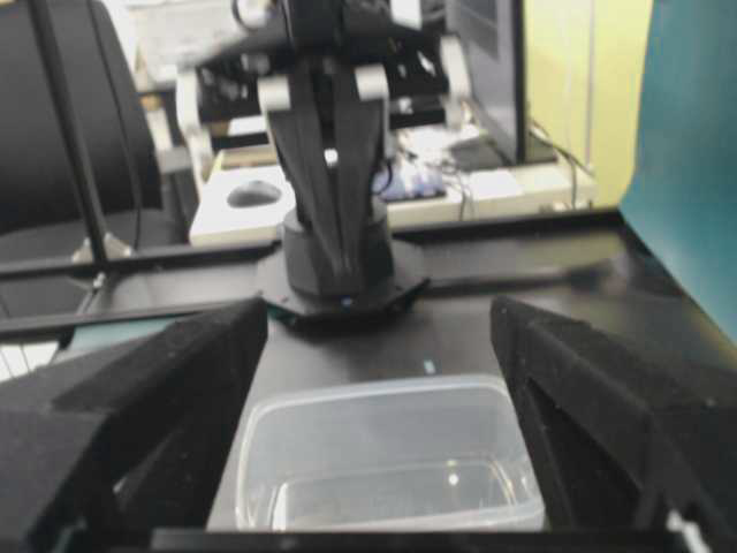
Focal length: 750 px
please estimate depth for point 670,438
1) 1 cm 2) 2 cm 3) 4 cm 4) 8 cm
4) 8 cm
Where along the depth axis is point 730,426, counting from the camera?
1) 2 cm 2) 8 cm 3) 5 cm 4) 3 cm
2) 8 cm
Am I right that point 493,516 is closer to the camera than point 607,324, or not?
1) No 2) Yes
2) Yes
please estimate depth for point 230,414
1) 1 cm 2) 6 cm 3) 13 cm 4) 3 cm
3) 13 cm
Estimate, in the real 3D scene, the distance from point 230,414 to point 670,438.
1) 5 cm 2) 4 cm 3) 7 cm
3) 7 cm
